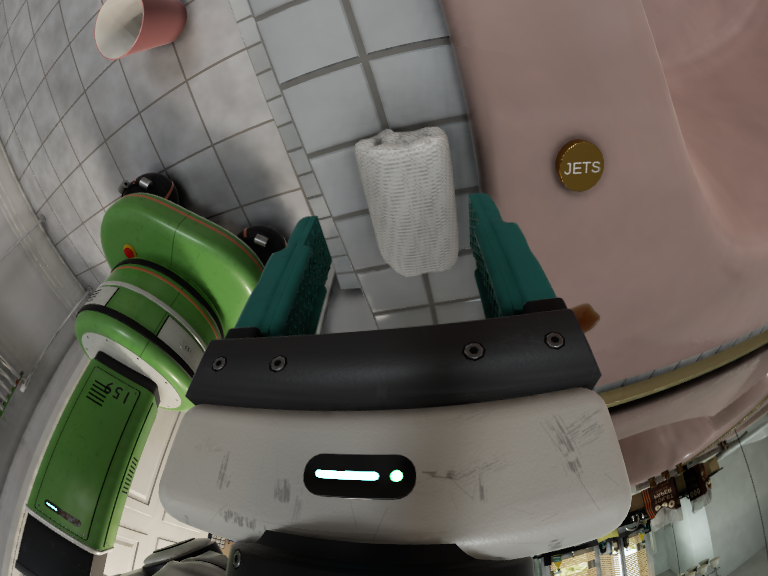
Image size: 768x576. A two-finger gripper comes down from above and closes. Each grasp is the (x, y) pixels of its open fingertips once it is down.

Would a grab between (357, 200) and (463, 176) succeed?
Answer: Yes

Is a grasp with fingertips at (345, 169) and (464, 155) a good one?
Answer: Yes

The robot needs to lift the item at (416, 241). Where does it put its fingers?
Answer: [[355, 206], [467, 188]]

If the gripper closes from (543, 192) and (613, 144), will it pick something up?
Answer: Yes

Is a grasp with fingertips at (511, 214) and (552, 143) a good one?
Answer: No

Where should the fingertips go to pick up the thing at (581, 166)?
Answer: [[555, 197], [599, 130]]

